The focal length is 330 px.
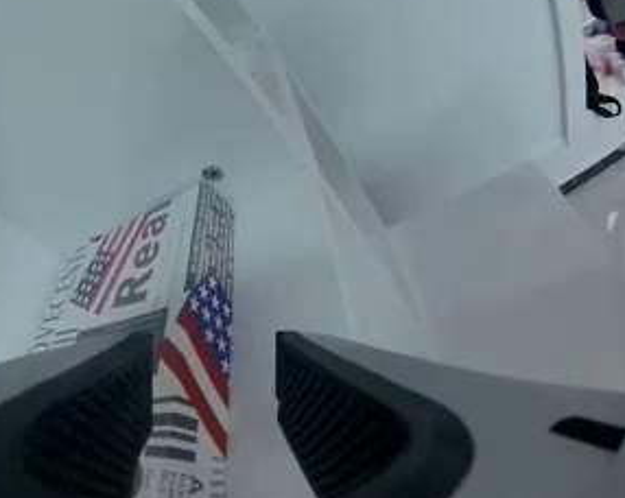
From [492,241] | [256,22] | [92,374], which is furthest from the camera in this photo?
[492,241]

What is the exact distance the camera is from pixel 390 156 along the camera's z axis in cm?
86.3

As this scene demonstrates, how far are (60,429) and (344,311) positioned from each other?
13.0 cm

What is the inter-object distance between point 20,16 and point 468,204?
0.871 m

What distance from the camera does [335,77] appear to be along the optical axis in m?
0.716

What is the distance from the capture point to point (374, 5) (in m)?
0.644

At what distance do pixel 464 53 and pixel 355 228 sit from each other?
718 mm

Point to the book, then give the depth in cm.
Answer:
[184, 359], 13.7 cm

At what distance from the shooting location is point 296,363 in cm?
11.2

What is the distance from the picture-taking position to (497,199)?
776 mm

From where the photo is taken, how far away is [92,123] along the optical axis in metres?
0.164

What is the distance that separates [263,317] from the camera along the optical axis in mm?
176

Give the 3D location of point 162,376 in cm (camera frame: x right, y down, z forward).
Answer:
(-5.9, 5.6, 12.9)

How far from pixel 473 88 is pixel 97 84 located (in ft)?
2.981

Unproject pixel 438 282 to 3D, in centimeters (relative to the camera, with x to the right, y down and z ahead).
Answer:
(25.7, 7.3, 70.3)

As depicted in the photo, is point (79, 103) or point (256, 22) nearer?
point (79, 103)

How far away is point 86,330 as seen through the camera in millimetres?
173
